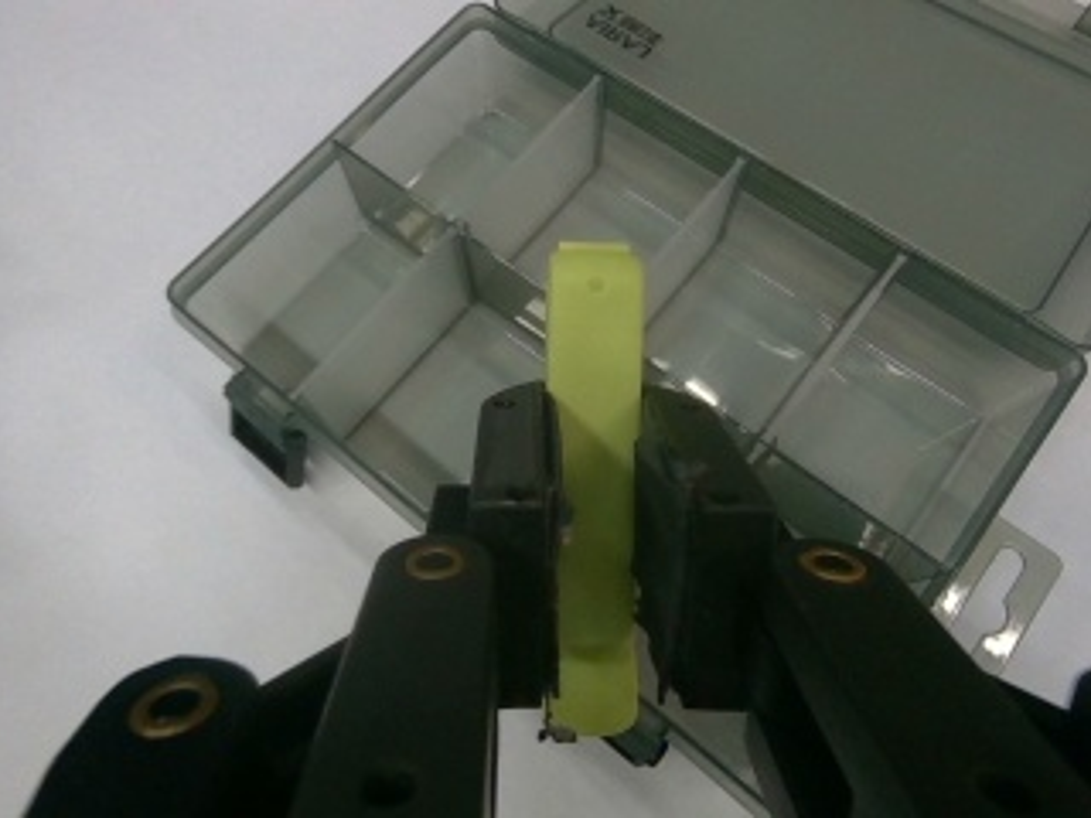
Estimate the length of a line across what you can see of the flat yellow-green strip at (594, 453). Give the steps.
Real size ≈ 6.3 cm
Edges: (594, 243), (594, 734)
Size in pixels = 734 - 243 = 491 px
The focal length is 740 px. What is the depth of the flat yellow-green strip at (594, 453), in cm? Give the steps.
Depth = focal length * real size / size in pixels = 740 * 6.3 / 491 = 9.5 cm
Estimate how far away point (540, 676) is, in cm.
7.7
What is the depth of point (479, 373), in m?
0.224
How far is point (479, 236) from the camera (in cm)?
20.8
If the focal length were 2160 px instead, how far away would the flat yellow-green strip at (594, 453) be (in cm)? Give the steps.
Depth = focal length * real size / size in pixels = 2160 * 6.3 / 491 = 27.7 cm
